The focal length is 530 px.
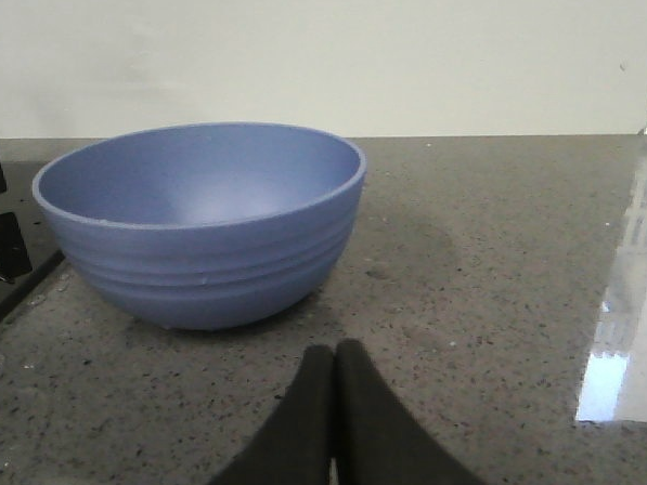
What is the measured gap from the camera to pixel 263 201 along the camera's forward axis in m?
0.319

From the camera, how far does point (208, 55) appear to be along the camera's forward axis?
0.537 metres

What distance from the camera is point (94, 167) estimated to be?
0.274 meters

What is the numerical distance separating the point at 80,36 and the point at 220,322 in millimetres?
437

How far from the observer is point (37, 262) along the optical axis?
0.309 m

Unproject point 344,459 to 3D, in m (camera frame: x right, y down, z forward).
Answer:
(0.004, 0.038, 0.093)

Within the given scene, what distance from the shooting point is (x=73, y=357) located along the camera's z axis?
239 millimetres

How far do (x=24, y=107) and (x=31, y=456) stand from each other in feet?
1.587

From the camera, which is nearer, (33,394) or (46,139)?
(33,394)

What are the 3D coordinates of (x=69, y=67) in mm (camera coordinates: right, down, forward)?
(-257, -178, 548)

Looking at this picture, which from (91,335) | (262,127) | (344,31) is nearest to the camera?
(91,335)

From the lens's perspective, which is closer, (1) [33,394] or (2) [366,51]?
(1) [33,394]

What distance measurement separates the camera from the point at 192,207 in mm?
313

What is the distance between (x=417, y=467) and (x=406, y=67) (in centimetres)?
51.6

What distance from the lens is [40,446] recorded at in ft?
0.638

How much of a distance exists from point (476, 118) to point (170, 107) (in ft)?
1.057

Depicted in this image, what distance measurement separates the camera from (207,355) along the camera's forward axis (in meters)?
0.238
